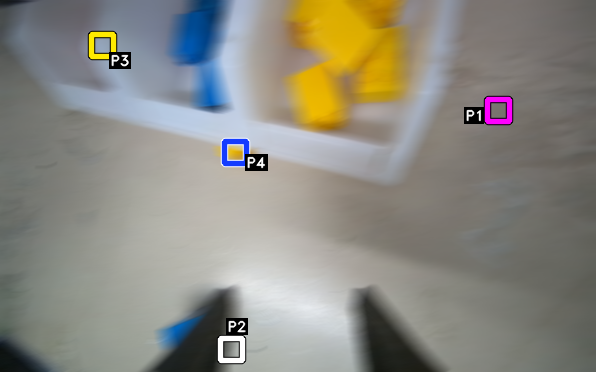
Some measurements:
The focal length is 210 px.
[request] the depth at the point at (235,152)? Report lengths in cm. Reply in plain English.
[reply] The point at (235,152) sits about 19.7 centimetres away.
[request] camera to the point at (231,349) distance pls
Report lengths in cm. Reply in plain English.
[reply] The point at (231,349) sits about 19.9 centimetres away.
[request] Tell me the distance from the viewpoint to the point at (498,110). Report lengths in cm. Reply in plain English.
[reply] 15.9 centimetres.
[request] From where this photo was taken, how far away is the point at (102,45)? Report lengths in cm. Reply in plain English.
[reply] The camera is 16.2 centimetres from the point at (102,45).
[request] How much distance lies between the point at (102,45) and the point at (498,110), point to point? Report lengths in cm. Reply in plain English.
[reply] That's roughly 30.7 centimetres.
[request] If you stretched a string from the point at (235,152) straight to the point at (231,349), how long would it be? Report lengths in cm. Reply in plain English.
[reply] Around 17.5 centimetres, point to point.
